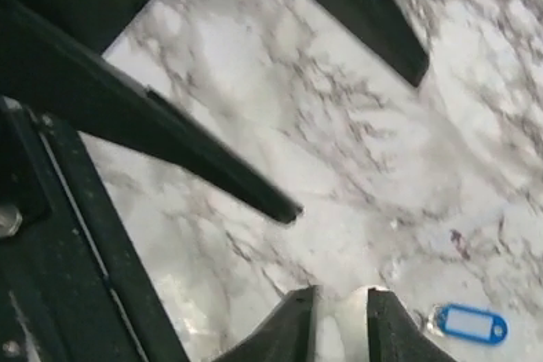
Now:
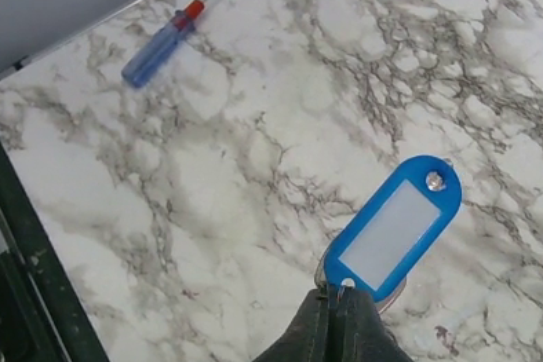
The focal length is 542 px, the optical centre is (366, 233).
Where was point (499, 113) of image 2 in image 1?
[541, 20]
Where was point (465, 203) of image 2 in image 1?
[494, 110]
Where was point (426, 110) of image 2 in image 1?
[466, 8]
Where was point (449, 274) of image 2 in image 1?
[470, 181]
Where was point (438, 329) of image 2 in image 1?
[453, 233]
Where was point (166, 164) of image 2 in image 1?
[187, 33]
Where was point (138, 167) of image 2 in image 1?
[157, 32]
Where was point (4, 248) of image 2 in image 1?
[15, 104]
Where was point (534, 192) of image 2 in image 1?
out of view
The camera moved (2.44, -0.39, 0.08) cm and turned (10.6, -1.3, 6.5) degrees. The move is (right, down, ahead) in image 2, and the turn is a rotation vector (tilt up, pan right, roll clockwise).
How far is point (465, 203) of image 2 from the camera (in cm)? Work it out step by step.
In image 1: (494, 110)
Lens distortion: small
Corrected for the turn = (494, 110) rotated by (-10.6, 1.3, -6.5) degrees = (495, 198)
Disparity in x = 495 - 465 = 30 px
Pixels from centre = 495 - 366 = 129 px
Depth = (focal length * move right - pixels from centre * move ahead) / disparity = (542 * 2.44 - 129 * 0.08) / 30 = (1322.48 - 10.32) / 30 = 1312.16 / 30 = 43.7 cm
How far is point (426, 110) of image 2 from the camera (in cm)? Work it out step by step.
In image 1: (466, 8)
Lens distortion: small
Corrected for the turn = (466, 8) rotated by (-10.6, 1.3, -6.5) degrees = (453, 108)
Disparity in x = 453 - 426 = 27 px
Pixels from centre = 453 - 366 = 87 px
Depth = (focal length * move right - pixels from centre * move ahead) / disparity = (542 * 2.44 - 87 * 0.08) / 27 = (1322.48 - 6.96) / 27 = 1315.52 / 27 = 48.7 cm
